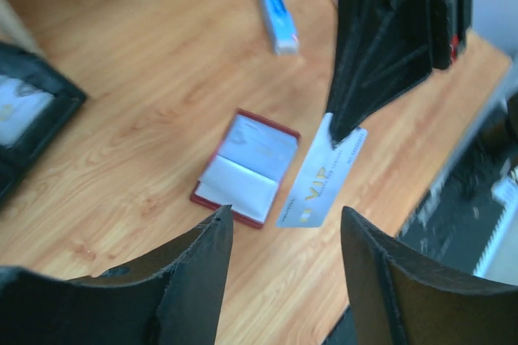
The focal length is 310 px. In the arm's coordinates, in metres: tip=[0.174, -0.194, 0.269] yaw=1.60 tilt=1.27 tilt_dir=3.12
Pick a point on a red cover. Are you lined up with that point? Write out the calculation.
Red cover: pixel (250, 222)
Spot straight below the gripper: (253, 266)
Offset right in the picture ≈ -0.006 m
Offset up in the picture ≈ 0.054 m
Picture right, in the arm's axes = (cos(yaw), sin(yaw)) = (cos(1.60), sin(1.60)) = (-0.029, 1.000)
Picture up, in the arm's axes = (-sin(yaw), cos(yaw)) = (-1.000, -0.029)
Move = offset right · picture right + offset up · picture up = -0.006 · (-0.029, 1.000) + 0.054 · (-1.000, -0.029) = (-0.054, -0.008) m
Target = tip + move = (0.174, -0.194) + (-0.054, -0.008) = (0.120, -0.202) m
Distance to move = √((-0.054)² + (-0.008)²) = 0.055 m
Lined up (within 0.02 m)? 0.055 ≥ 0.02, so no
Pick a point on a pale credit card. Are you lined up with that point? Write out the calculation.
Pale credit card: pixel (329, 162)
Spot straight below the gripper: (253, 266)
Offset right in the picture ≈ 0.036 m
Offset up in the picture ≈ 0.050 m
Picture right, in the arm's axes = (cos(yaw), sin(yaw)) = (cos(1.60), sin(1.60)) = (-0.029, 1.000)
Picture up, in the arm's axes = (-sin(yaw), cos(yaw)) = (-1.000, -0.029)
Move = offset right · picture right + offset up · picture up = 0.036 · (-0.029, 1.000) + 0.050 · (-1.000, -0.029) = (-0.051, 0.035) m
Target = tip + move = (0.174, -0.194) + (-0.051, 0.035) = (0.123, -0.159) m
Distance to move = √((-0.051)² + 0.035²) = 0.062 m
Lined up (within 0.02 m)? 0.062 ≥ 0.02, so no
